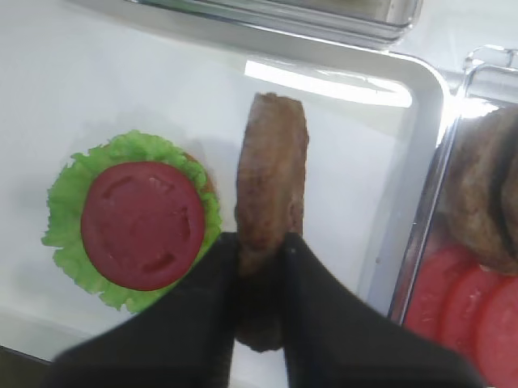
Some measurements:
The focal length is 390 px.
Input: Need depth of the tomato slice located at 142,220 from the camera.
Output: 25.2 cm
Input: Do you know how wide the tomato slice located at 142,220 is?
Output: 7.9 cm
